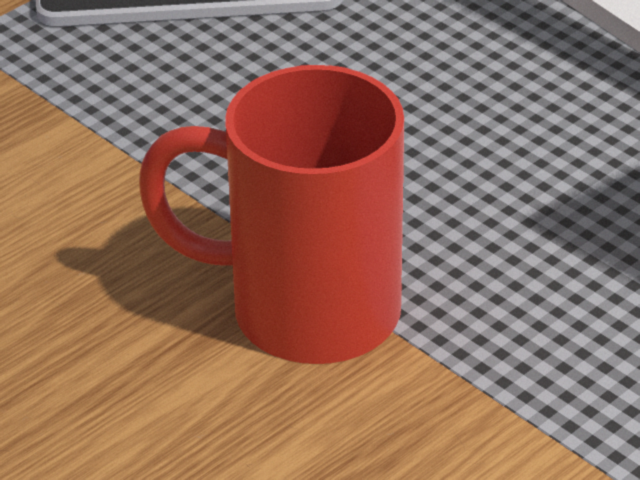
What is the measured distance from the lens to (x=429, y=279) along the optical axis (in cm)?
87.8

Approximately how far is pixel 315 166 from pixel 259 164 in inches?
2.98

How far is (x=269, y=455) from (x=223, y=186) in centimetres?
15.9

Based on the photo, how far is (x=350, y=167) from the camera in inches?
30.81

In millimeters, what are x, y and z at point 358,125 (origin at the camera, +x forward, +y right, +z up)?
(839, 15, 44)

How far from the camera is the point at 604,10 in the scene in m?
1.003

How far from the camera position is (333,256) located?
2.646 feet

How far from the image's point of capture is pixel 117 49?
100.1cm

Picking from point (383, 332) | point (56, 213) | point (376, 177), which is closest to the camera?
point (376, 177)

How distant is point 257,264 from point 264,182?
42 mm

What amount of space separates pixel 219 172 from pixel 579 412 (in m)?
0.203

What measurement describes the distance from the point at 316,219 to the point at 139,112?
0.194 metres

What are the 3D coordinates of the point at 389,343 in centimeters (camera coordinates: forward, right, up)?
(85.0, 2.7, -4.0)

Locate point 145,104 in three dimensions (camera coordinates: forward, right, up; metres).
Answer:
(0.969, -0.078, 0.060)

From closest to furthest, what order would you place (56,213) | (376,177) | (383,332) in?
(376,177) < (383,332) < (56,213)

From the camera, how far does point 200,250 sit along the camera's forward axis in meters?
0.854

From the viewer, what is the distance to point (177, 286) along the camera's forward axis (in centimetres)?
87.7

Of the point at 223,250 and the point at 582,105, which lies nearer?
the point at 223,250

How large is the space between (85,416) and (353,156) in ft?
0.476

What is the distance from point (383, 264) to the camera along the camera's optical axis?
82.4 cm

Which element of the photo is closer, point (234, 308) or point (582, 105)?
point (234, 308)

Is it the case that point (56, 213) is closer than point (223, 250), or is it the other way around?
point (223, 250)

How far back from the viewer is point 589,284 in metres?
0.875
